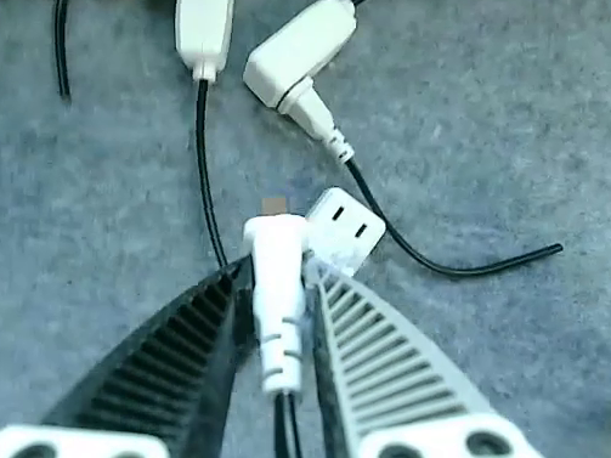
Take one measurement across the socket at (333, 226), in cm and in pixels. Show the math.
Actual size ≈ 3.0 cm
Edges: (309, 208), (369, 253)
Size in pixels = √((369 − 309)² + (253 − 208)²) = 75 px
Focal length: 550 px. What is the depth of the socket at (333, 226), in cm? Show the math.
Depth = focal length × actual size ÷ size in pixels = 550 × 3.0 ÷ 75 = 22.0 cm
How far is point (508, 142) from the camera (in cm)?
26.1
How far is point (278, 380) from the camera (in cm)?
11.2
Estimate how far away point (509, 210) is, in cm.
25.7
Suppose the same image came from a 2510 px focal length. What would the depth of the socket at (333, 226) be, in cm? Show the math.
Depth = focal length × actual size ÷ size in pixels = 2510 × 3.0 ÷ 75 = 100.4 cm
